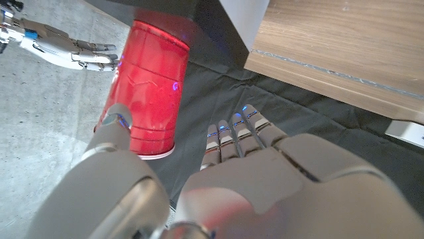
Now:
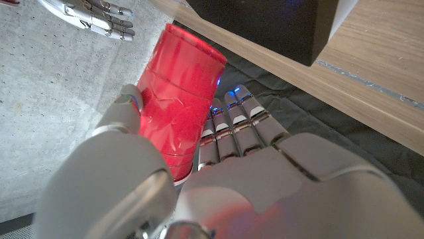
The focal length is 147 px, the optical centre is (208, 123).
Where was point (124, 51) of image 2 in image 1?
[92, 73]
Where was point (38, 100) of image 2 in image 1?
[10, 144]
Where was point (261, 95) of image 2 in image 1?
[233, 87]
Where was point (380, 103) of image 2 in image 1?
[318, 76]
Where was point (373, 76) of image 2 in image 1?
[304, 59]
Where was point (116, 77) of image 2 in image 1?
[90, 100]
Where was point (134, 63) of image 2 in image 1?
[105, 82]
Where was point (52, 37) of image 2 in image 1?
[11, 76]
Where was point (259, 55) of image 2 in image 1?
hidden
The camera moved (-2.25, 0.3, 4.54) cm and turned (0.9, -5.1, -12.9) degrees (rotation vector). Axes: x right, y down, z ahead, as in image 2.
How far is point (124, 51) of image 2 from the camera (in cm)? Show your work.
In image 1: (92, 73)
Lens distortion: small, but non-square pixels can throw off triangulation
Depth ≈ 90.3 cm
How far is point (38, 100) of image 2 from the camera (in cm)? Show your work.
In image 1: (10, 144)
Lens distortion: small
Corrected for the turn = (10, 144) rotated by (-0.9, 5.1, 12.9) degrees = (43, 105)
Disparity in x = 43 - 38 = 5 px, too small to triangulate
Depth ≈ 75.0 cm
